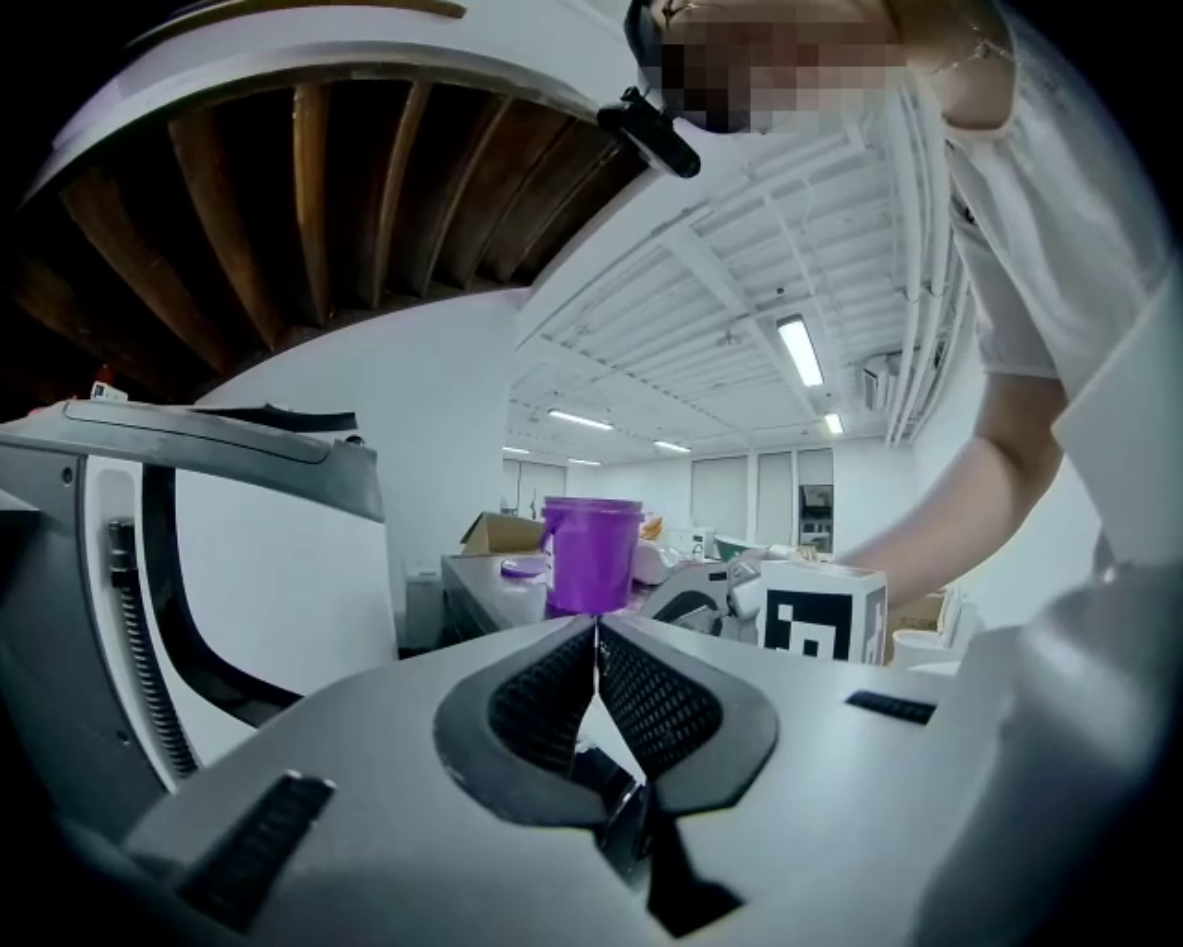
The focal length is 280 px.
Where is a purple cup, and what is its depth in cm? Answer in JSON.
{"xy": [594, 552], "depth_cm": 39.0}
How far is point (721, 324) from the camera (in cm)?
227.3
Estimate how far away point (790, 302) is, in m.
1.76
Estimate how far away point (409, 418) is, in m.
1.32
